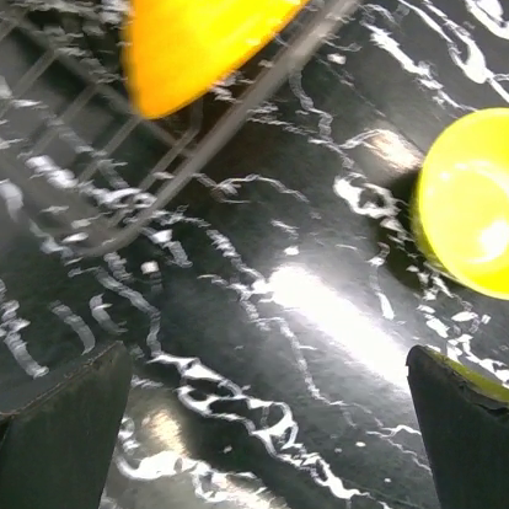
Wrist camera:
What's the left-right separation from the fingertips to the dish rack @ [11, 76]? Left by 16.4 cm.
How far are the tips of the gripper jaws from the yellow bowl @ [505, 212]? Roughly 24.6 cm.
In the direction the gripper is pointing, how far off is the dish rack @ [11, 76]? Roughly 21.1 cm.
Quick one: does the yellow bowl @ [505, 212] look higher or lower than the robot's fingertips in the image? Higher.
